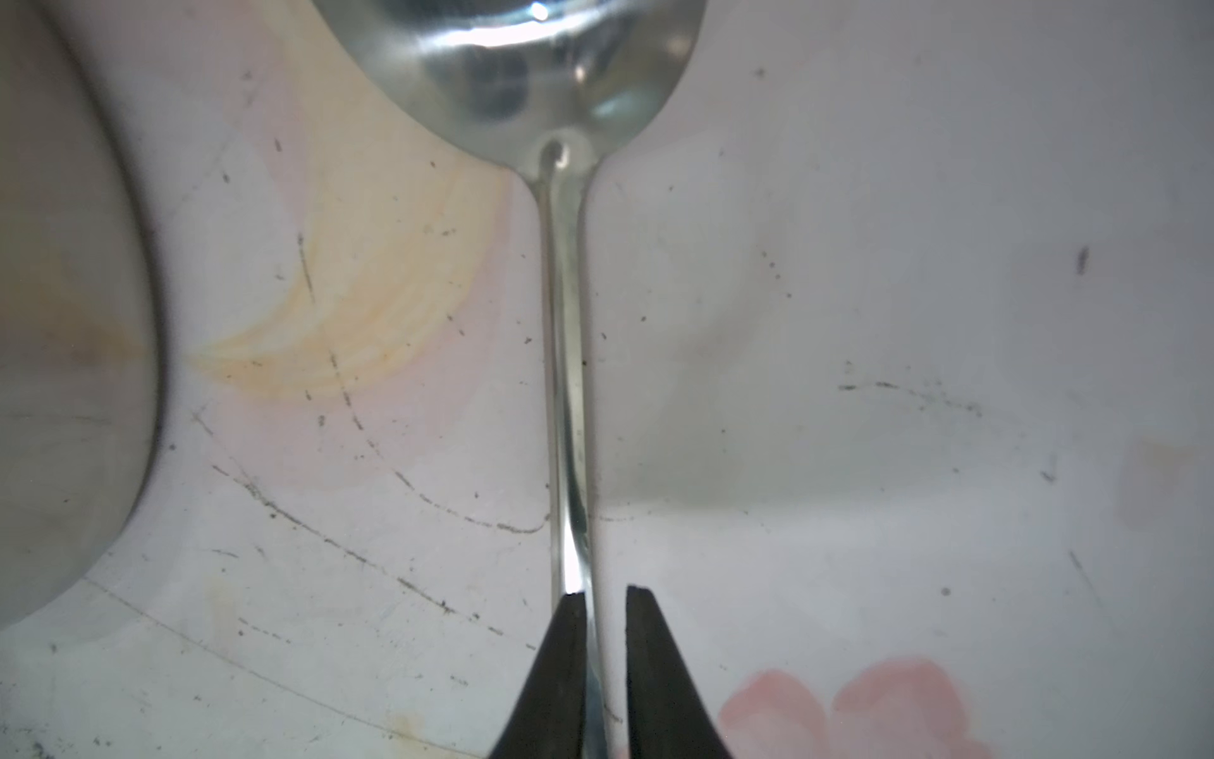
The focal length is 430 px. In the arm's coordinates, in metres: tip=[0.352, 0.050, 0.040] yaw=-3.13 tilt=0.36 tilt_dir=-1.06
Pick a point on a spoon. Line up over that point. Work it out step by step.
Spoon: at (537, 85)
Where the gripper would land: (619, 549)
Offset right in the image: about -0.019 m
Offset up in the image: about 0.110 m
Image right, in the arm's axes = (cos(yaw), sin(yaw)) = (cos(-3.13), sin(-3.13)) = (-1.000, -0.012)
Image up, in the arm's axes = (-sin(yaw), cos(yaw)) = (0.012, -1.000)
Move = offset right * image right + offset up * image up = -0.019 * (-1.000, -0.012) + 0.110 * (0.012, -1.000) = (0.020, -0.110) m
Target = tip + move = (0.352, 0.050) + (0.020, -0.110) = (0.372, -0.060) m
Length of the move = sqrt(0.020^2 + (-0.110)^2) = 0.112 m
Lined up before moving (within 0.02 m)? 0.112 >= 0.02, so no
